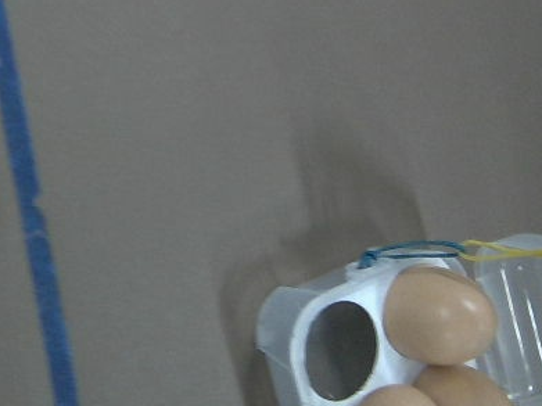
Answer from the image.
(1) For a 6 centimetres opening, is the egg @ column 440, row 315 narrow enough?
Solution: yep
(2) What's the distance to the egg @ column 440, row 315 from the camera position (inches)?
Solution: I'd say 10.8 inches.
